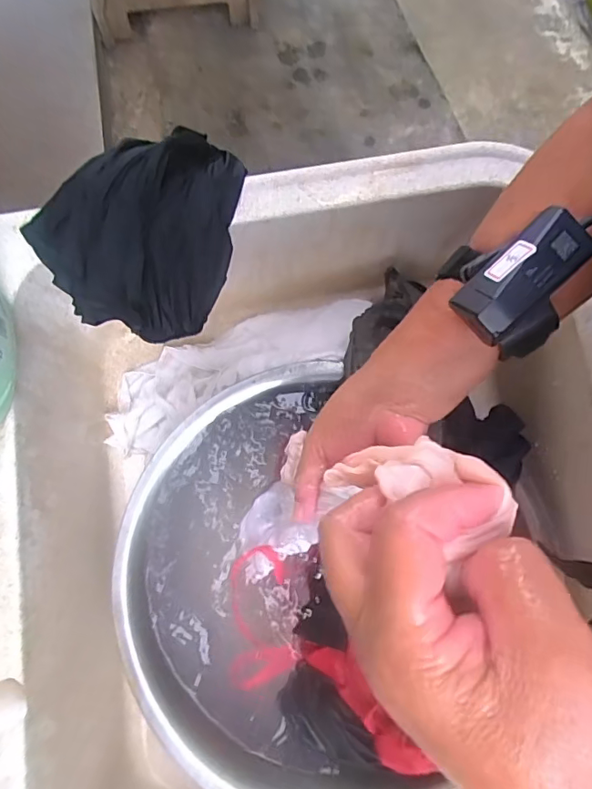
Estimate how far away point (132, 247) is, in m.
0.40
